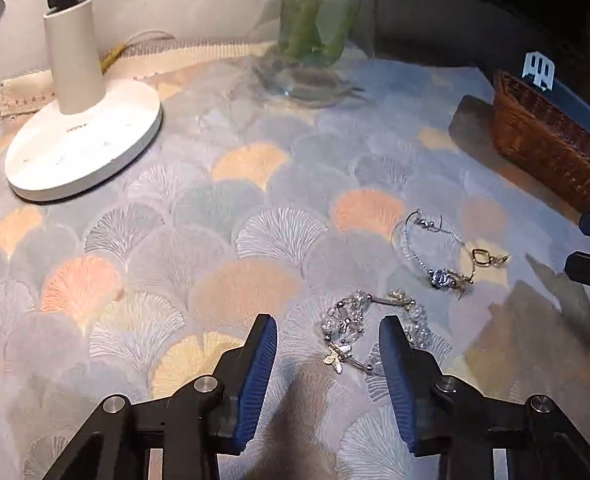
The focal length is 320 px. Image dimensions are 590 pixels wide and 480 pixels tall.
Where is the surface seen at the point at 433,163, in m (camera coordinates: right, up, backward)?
(0.125, 0.071, -0.266)

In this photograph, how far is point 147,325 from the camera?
0.498 feet

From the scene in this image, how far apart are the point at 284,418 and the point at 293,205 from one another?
13.3 centimetres

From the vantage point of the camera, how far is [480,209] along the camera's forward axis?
0.238 metres

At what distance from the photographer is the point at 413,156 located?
267 millimetres

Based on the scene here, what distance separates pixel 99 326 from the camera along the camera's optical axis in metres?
0.146

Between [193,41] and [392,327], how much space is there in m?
0.372

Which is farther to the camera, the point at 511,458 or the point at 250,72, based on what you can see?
the point at 250,72

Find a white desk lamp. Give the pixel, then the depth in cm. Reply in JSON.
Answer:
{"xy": [79, 120], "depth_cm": 22.3}

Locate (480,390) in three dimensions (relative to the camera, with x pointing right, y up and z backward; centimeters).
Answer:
(10.5, -8.8, -14.6)

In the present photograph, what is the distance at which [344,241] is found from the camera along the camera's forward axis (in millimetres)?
200

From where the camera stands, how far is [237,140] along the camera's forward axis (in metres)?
0.248

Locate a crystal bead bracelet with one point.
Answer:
(368, 327)

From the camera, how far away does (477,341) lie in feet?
0.542

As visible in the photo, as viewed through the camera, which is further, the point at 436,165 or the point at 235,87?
the point at 235,87

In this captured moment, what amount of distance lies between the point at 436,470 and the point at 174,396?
5.31 inches

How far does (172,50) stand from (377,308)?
1.136 ft

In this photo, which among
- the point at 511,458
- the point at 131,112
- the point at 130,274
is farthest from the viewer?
the point at 131,112

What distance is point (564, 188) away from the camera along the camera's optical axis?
10.41 inches
